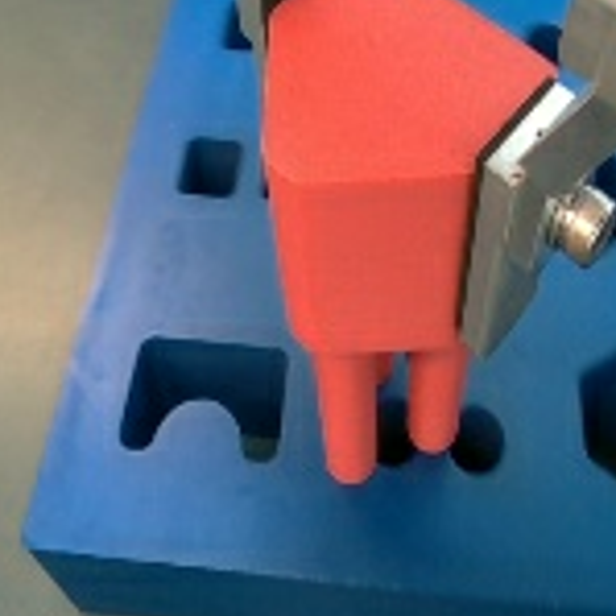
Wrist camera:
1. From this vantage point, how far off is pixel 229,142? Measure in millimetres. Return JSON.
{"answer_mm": 260}
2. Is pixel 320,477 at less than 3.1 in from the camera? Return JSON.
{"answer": false}
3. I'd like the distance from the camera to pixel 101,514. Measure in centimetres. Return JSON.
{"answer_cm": 19.2}
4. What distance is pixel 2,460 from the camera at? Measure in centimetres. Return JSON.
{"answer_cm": 25.7}
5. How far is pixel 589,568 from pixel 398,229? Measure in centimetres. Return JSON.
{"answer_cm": 11.0}
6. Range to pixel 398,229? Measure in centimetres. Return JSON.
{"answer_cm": 11.6}
